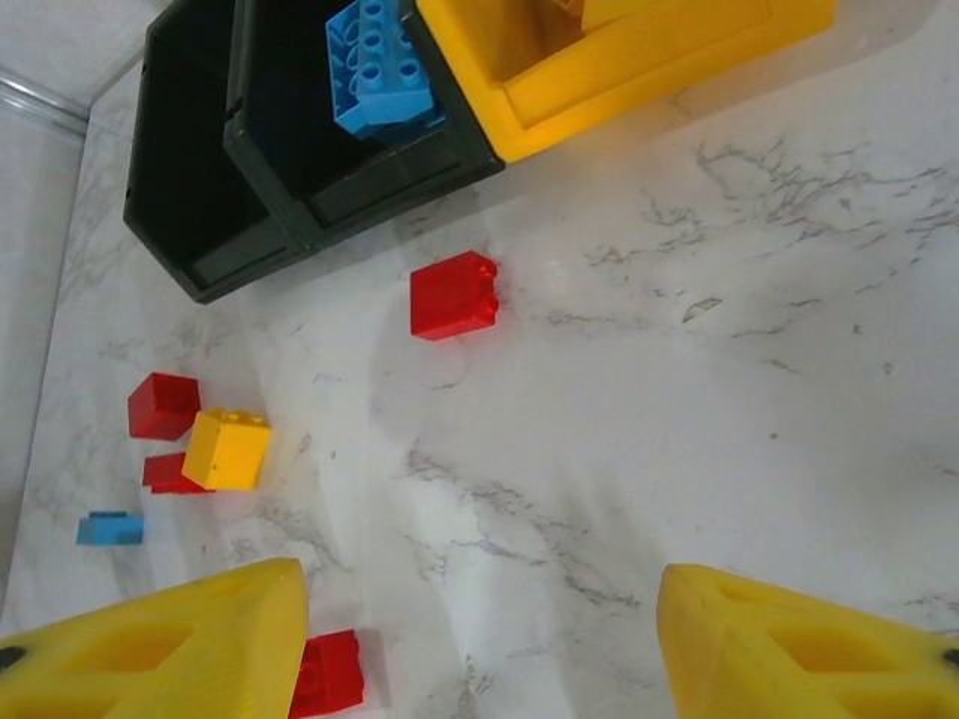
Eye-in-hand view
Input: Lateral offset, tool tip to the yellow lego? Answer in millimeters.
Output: Left 147 mm.
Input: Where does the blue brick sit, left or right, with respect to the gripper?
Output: Left.
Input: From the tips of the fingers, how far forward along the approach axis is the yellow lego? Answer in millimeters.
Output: 213 mm.
